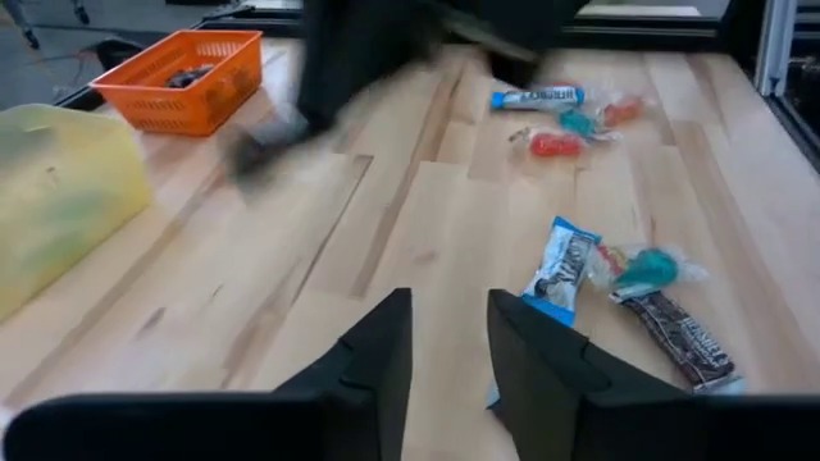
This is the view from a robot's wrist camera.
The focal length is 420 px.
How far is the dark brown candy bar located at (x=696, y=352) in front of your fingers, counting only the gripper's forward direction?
8.5 centimetres
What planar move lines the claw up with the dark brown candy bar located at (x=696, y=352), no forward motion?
13.8 centimetres to the right, 7.6 centimetres down
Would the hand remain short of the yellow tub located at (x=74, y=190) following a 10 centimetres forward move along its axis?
Yes
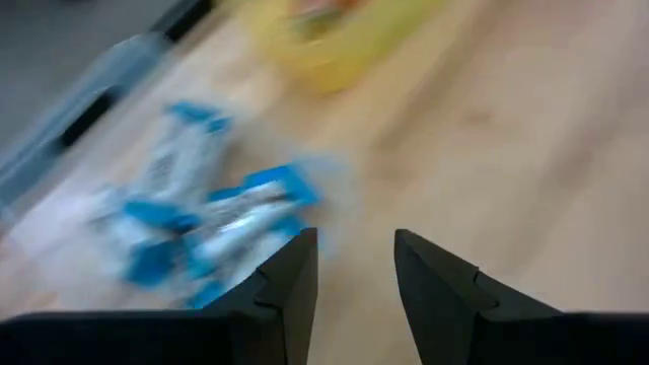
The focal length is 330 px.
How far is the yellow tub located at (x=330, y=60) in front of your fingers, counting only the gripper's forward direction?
14.5 centimetres
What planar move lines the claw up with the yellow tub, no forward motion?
0.9 centimetres to the left, 5.9 centimetres up
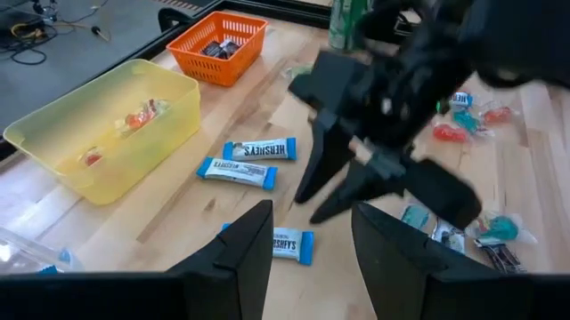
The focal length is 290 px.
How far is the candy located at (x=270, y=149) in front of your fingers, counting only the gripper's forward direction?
25.2 centimetres
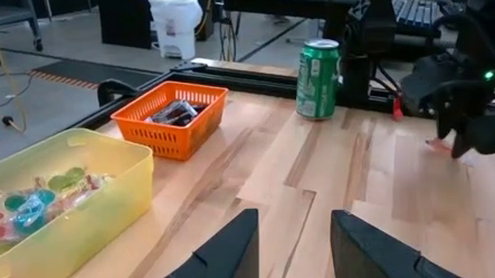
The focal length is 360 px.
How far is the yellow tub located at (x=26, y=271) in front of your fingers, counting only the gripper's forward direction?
13.1 centimetres
